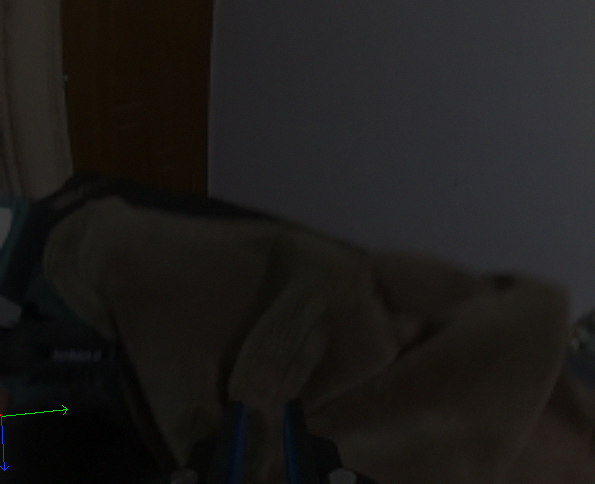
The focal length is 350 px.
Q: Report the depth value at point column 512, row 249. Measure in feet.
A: Around 4 ft
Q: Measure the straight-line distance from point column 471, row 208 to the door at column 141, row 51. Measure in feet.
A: Around 5 ft
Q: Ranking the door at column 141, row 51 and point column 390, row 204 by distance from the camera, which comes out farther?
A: Point column 390, row 204
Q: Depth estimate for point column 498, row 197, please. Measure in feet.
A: Around 4 ft
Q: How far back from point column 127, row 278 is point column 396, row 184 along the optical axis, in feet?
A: Around 4 ft
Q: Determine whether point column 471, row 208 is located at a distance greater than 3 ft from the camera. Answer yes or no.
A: Yes
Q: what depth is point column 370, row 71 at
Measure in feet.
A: Around 4 ft
